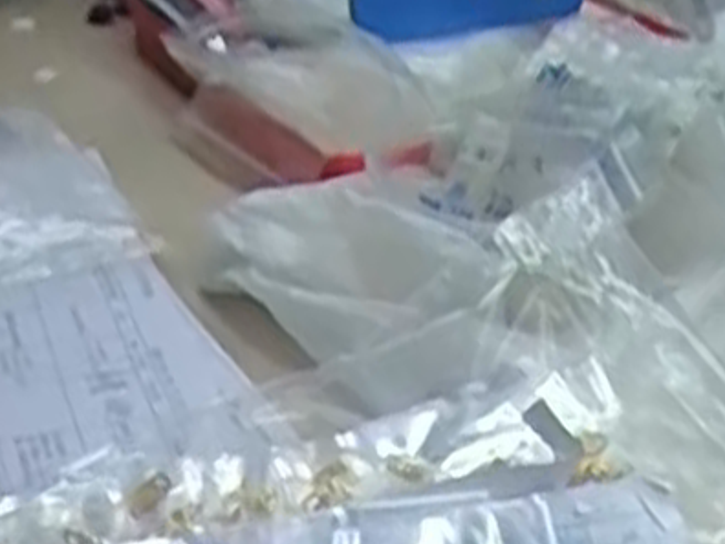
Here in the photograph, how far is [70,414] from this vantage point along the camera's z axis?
0.482 meters

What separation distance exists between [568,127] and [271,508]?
0.236 metres

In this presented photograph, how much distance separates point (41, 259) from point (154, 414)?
119 millimetres

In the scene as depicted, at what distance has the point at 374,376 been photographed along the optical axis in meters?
0.475

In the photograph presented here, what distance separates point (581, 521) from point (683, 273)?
17.8cm

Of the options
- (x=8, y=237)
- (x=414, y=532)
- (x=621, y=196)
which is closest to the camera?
(x=414, y=532)

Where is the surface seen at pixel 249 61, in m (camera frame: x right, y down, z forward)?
(-0.061, -0.113, 0.732)

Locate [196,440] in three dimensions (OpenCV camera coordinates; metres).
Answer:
(-0.057, 0.058, 0.460)

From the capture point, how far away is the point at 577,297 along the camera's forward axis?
0.498 meters

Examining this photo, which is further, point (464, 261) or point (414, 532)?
point (464, 261)

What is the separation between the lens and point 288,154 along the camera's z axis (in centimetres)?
66.7

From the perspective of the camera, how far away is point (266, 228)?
56.0 cm

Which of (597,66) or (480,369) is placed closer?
(480,369)

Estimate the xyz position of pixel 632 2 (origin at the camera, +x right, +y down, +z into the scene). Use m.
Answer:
(0.164, -0.164, 0.843)

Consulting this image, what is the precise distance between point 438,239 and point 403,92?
0.174 metres

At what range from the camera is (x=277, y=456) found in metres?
0.445

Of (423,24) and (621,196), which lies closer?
(621,196)

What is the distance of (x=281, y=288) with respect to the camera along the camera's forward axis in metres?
0.532

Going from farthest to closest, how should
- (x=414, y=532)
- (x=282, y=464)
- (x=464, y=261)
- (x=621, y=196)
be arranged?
(x=621, y=196), (x=464, y=261), (x=282, y=464), (x=414, y=532)

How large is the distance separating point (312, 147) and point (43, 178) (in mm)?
131

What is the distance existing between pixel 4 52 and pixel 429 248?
507mm

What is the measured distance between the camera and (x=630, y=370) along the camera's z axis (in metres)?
0.480

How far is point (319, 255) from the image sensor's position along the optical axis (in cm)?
54.6
